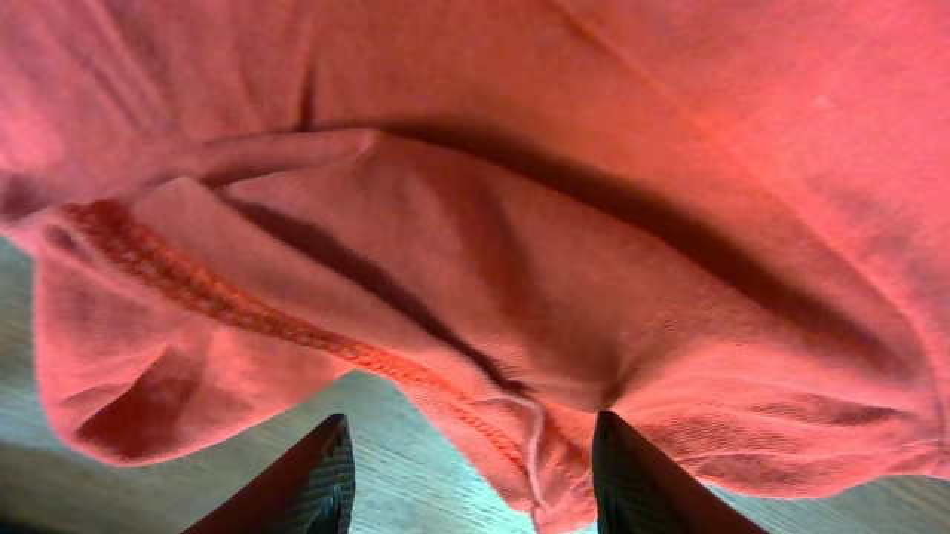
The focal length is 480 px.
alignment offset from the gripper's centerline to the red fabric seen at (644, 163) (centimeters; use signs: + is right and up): 3, 5
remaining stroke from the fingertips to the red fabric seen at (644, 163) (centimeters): 1
